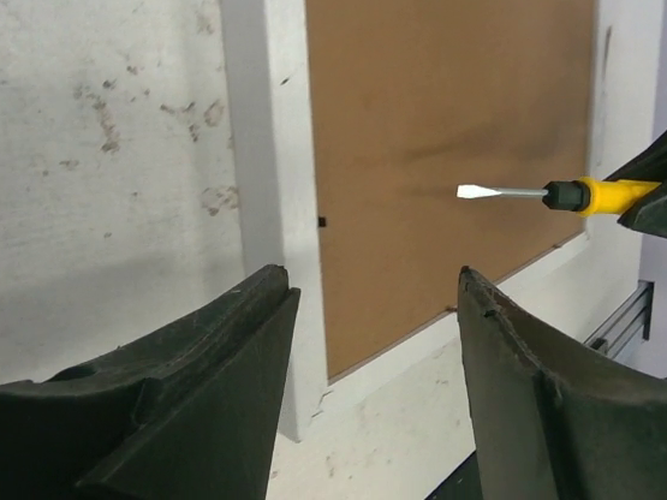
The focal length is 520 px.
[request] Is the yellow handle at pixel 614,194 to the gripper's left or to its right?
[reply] The lateral correction needed for the yellow handle at pixel 614,194 is to the right.
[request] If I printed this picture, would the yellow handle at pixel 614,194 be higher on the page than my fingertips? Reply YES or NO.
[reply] YES.
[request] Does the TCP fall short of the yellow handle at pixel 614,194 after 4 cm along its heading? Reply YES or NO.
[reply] YES.
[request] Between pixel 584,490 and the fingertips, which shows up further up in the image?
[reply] In the image, the fingertips appear further up.
